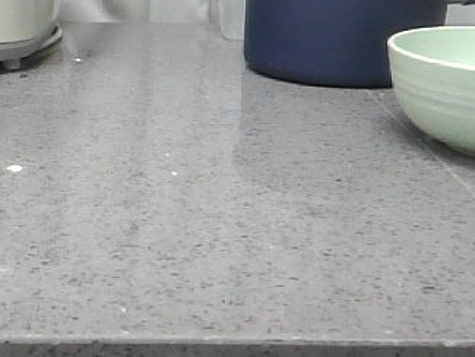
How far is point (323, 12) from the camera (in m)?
0.53
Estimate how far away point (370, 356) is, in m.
0.25
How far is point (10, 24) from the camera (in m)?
0.57
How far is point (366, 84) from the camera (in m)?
0.54
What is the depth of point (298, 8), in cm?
53.5
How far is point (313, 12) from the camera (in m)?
0.53
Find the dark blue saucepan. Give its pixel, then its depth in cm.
(310, 27), 53.3 cm
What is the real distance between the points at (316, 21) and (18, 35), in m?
0.23
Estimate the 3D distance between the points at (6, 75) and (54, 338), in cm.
39.7
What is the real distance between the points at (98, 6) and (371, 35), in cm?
44.7
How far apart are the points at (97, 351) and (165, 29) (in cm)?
64.4
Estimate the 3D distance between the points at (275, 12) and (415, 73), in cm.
19.0
